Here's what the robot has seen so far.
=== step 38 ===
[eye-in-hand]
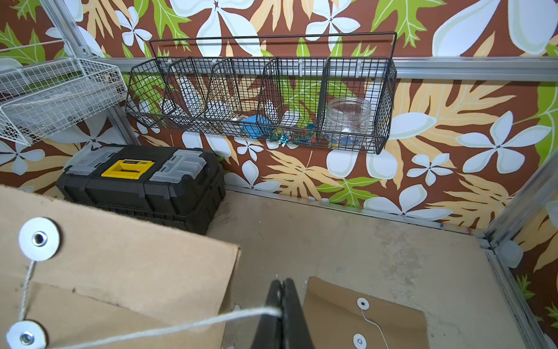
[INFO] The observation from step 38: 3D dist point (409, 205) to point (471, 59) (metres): 0.37
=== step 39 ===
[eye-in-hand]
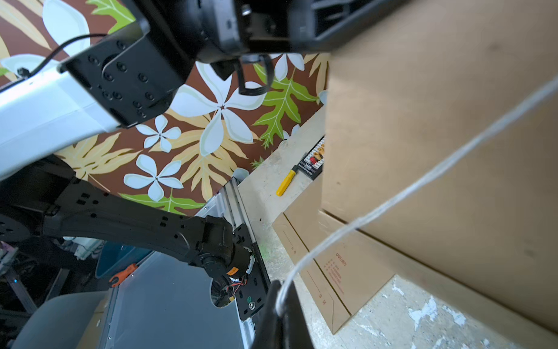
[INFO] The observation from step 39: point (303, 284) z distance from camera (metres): 0.38
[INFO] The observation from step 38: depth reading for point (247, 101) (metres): 0.55
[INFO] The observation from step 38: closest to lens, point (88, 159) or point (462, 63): point (462, 63)
